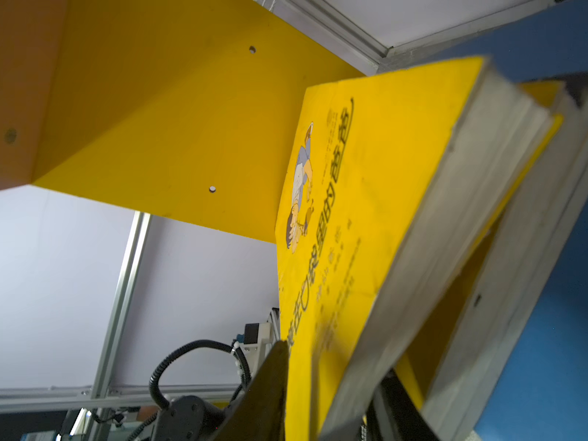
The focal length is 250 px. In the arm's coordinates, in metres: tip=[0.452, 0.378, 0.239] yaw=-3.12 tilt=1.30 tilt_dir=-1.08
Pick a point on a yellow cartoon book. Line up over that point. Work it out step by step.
Yellow cartoon book: pixel (368, 191)
Spot straight below the gripper: (321, 354)
Offset right in the picture: about 0.048 m
Offset up in the picture: about 0.036 m
Picture right, in the arm's axes = (cos(yaw), sin(yaw)) = (cos(-3.12), sin(-3.12)) = (-1.000, -0.022)
Picture up, in the arm's axes = (-sin(yaw), cos(yaw)) = (0.022, -1.000)
Move = offset right * picture right + offset up * picture up = 0.048 * (-1.000, -0.022) + 0.036 * (0.022, -1.000) = (-0.047, -0.037) m
New position = tip + move = (0.452, 0.378) + (-0.047, -0.037) = (0.405, 0.341) m
Length of the move = sqrt((-0.047)^2 + (-0.037)^2) = 0.060 m
Lined up before the move (within 0.02 m)? 0.060 >= 0.02, so no
